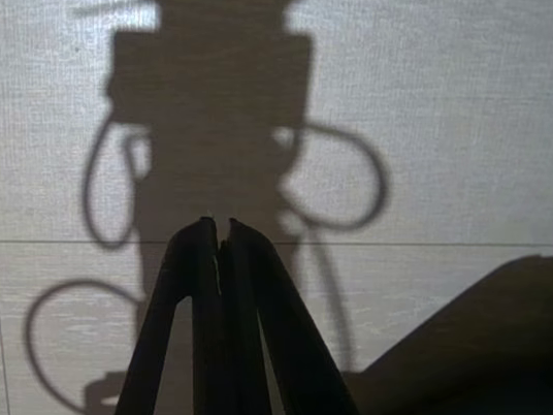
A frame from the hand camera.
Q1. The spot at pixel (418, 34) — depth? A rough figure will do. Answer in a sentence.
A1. Relative to the camera, the spot at pixel (418, 34) sits at a depth of 46 centimeters.

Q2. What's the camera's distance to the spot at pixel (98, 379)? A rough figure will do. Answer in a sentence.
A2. Relative to the camera, the spot at pixel (98, 379) sits at a depth of 50 centimeters.

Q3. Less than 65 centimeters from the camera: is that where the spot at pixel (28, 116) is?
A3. Yes

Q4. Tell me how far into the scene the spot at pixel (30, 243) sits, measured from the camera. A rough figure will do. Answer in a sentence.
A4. The camera is separated from the spot at pixel (30, 243) by 46 centimeters.

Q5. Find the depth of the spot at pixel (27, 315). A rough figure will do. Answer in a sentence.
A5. The spot at pixel (27, 315) lies at roughly 48 centimeters from the camera.

